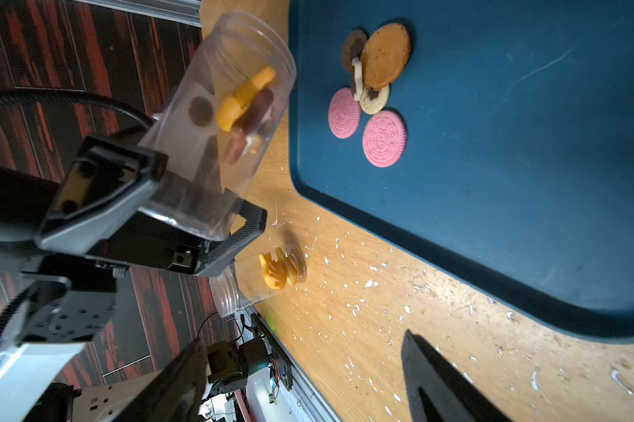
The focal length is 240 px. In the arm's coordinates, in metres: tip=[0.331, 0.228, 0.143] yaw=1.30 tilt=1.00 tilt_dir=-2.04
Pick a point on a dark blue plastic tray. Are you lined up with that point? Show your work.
Dark blue plastic tray: at (509, 196)
Where the gripper would land if it went straight down: (467, 260)
Gap right in the image ≈ 0.013 m
Gap up in the image ≈ 0.045 m
Image right, in the arm's axes = (cos(yaw), sin(yaw)) = (cos(1.30), sin(1.30)) = (0.267, 0.964)
Image up, in the arm's axes = (-sin(yaw), cos(yaw)) = (-0.964, 0.267)
Move = gap right × image right + gap up × image up = 0.013 × (0.267, 0.964) + 0.045 × (-0.964, 0.267) = (-0.040, 0.025) m
Target = tip + move = (0.331, 0.228) + (-0.040, 0.025) = (0.291, 0.253) m
Distance to move = √((-0.040)² + 0.025²) = 0.047 m
Lined up (within 0.02 m)? 0.047 ≥ 0.02, so no
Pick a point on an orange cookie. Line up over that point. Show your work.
Orange cookie: at (387, 48)
Where the gripper would land if it went straight down: (467, 260)
Gap right in the image ≈ -0.076 m
Gap up in the image ≈ 0.135 m
Image right, in the arm's axes = (cos(yaw), sin(yaw)) = (cos(1.30), sin(1.30)) = (0.267, 0.964)
Image up, in the arm's axes = (-sin(yaw), cos(yaw)) = (-0.964, 0.267)
Move = gap right × image right + gap up × image up = -0.076 × (0.267, 0.964) + 0.135 × (-0.964, 0.267) = (-0.150, -0.037) m
Target = tip + move = (0.331, 0.228) + (-0.150, -0.037) = (0.181, 0.191) m
Distance to move = √((-0.150)² + (-0.037)²) = 0.154 m
Lined up before the move (within 0.02 m)? 0.154 ≥ 0.02, so no
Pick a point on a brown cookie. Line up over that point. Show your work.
Brown cookie: at (353, 45)
Where the gripper would land if it went straight down: (467, 260)
Gap right in the image ≈ -0.115 m
Gap up in the image ≈ 0.146 m
Image right, in the arm's axes = (cos(yaw), sin(yaw)) = (cos(1.30), sin(1.30)) = (0.267, 0.964)
Image up, in the arm's axes = (-sin(yaw), cos(yaw)) = (-0.964, 0.267)
Move = gap right × image right + gap up × image up = -0.115 × (0.267, 0.964) + 0.146 × (-0.964, 0.267) = (-0.171, -0.072) m
Target = tip + move = (0.331, 0.228) + (-0.171, -0.072) = (0.160, 0.156) m
Distance to move = √((-0.171)² + (-0.072)²) = 0.186 m
Lined up before the move (within 0.02 m)? 0.186 ≥ 0.02, so no
